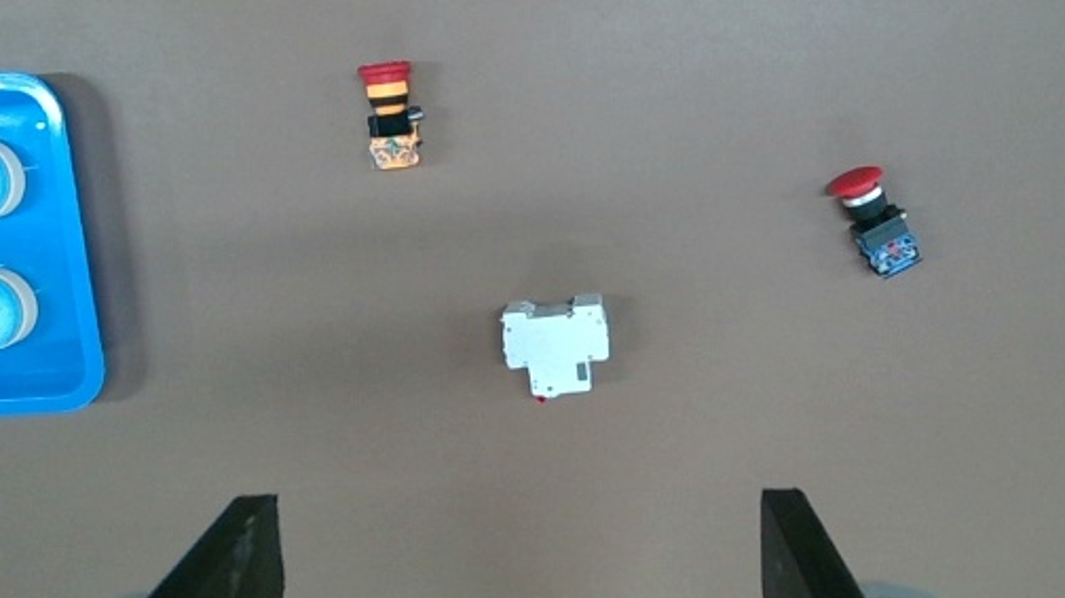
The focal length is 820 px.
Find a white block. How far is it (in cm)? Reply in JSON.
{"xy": [554, 345], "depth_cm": 60.8}
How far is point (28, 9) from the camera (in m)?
0.616
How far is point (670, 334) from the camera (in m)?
0.642
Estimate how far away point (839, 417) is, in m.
0.647
